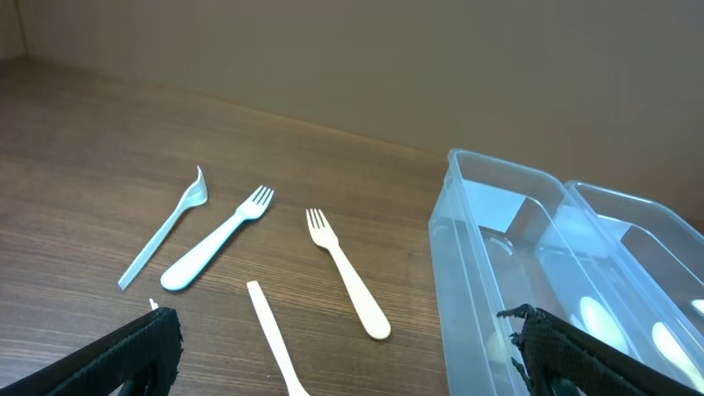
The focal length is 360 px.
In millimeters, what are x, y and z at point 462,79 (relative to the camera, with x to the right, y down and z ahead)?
(171, -188, 562)

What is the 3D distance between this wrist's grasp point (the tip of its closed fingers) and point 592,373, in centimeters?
5.4

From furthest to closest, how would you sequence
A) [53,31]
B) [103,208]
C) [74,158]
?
[53,31] → [74,158] → [103,208]

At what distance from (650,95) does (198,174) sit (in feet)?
2.215

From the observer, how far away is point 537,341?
0.088m

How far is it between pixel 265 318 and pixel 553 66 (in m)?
0.543

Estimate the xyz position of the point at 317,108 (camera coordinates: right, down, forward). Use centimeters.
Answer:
(-6.2, -15.4, 60.6)

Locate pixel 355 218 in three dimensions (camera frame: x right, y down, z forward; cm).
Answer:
(0.2, 2.3, 42.3)

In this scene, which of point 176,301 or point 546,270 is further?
point 546,270

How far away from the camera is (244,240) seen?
349mm

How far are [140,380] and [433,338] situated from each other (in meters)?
0.265

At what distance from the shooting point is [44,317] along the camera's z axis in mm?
243

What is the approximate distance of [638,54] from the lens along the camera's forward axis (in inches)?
20.57

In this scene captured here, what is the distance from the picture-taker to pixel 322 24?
1.747 feet

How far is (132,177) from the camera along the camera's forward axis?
38.8cm

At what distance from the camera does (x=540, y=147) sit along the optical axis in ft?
2.022

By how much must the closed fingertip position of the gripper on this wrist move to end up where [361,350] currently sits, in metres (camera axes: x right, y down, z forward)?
(0.007, 0.085, 0.185)

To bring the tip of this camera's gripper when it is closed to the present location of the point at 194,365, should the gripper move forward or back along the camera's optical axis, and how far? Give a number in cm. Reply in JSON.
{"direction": "forward", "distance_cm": 14.5}

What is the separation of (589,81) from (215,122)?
0.579m

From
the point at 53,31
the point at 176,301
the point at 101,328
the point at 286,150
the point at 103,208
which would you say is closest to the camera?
the point at 101,328

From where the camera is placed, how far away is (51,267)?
274mm

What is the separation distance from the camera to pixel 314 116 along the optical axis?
61.4 centimetres

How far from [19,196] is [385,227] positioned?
36.1 centimetres

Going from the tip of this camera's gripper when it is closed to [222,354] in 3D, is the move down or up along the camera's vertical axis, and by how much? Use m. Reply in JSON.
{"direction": "down", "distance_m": 0.076}

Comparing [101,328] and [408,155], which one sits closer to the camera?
[101,328]

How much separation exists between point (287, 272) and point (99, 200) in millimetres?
200

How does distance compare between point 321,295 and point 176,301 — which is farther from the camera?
point 321,295
